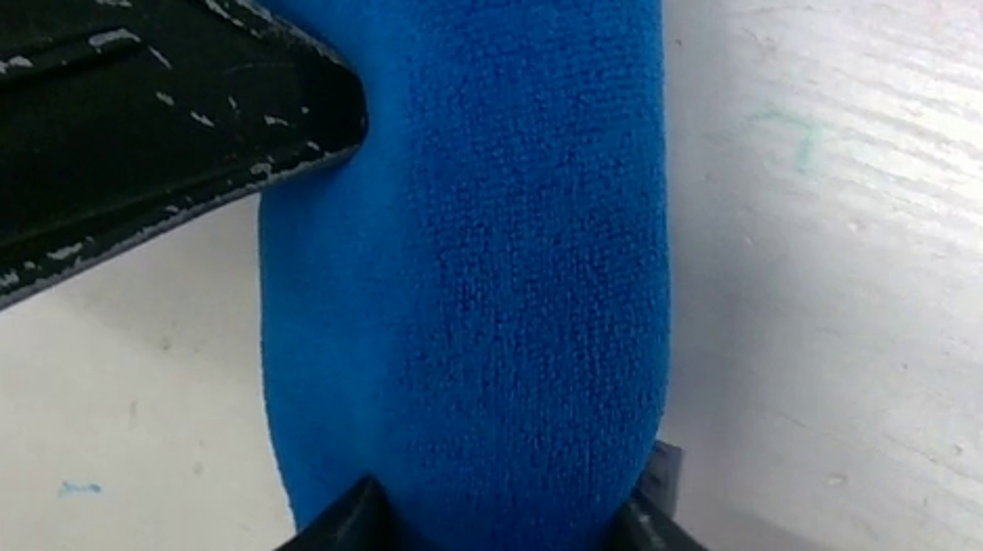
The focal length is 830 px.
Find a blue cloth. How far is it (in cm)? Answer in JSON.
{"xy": [468, 279], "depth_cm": 12.2}
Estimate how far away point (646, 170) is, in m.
0.124
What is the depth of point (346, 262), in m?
0.128
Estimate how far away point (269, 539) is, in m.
0.204
